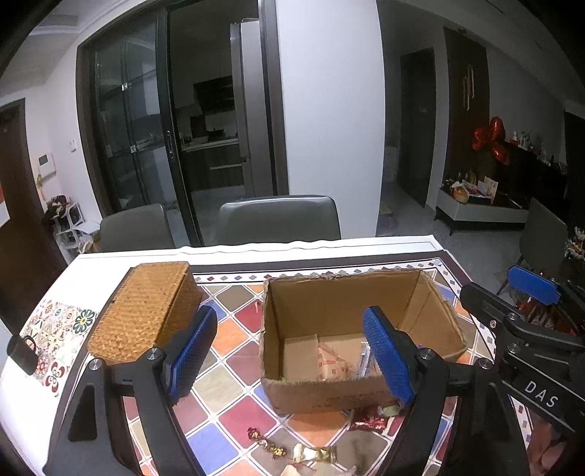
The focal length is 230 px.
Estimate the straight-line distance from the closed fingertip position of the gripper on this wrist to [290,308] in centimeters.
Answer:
20.0

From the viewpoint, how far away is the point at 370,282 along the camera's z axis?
0.297m

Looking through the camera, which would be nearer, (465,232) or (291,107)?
(291,107)

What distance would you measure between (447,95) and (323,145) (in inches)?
69.22

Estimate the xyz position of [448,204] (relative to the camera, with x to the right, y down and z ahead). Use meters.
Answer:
(1.630, -0.452, 1.859)

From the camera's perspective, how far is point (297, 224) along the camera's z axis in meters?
0.661

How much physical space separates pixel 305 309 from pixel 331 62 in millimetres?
1245

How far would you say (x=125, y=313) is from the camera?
0.317 metres

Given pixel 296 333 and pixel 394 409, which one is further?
pixel 296 333

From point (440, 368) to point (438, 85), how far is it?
2824mm

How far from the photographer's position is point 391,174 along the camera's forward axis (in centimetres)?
314.7

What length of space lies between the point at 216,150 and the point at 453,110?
308.1 cm

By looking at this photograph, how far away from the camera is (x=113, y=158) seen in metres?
1.235

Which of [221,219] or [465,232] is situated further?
[465,232]

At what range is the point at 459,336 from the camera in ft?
0.630

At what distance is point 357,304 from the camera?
322 mm

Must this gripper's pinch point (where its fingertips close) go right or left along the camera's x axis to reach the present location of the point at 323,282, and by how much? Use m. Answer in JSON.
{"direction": "right", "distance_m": 0.044}

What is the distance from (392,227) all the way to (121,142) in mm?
2214

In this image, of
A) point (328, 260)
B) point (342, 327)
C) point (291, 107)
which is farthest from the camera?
point (291, 107)

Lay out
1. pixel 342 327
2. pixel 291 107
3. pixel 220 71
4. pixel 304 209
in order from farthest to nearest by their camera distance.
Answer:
1. pixel 220 71
2. pixel 291 107
3. pixel 304 209
4. pixel 342 327

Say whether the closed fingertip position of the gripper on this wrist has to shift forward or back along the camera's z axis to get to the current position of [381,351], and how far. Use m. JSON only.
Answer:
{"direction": "back", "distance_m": 0.043}

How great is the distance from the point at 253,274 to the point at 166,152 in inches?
50.02

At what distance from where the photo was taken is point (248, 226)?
66.4 cm

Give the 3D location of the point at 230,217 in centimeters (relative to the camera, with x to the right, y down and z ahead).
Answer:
(-17.8, -9.5, 65.9)

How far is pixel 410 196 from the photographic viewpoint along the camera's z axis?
2795 mm

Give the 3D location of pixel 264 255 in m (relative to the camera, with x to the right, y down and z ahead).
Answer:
(-0.069, 0.017, 0.605)

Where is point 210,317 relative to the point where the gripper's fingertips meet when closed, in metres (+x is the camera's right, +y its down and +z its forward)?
(-0.039, 0.000, -0.026)
